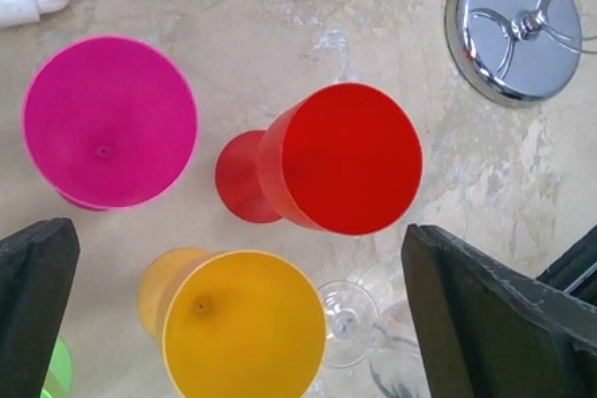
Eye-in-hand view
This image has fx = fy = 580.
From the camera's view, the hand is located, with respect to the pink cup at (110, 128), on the right.
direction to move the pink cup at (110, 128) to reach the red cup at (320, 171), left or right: right
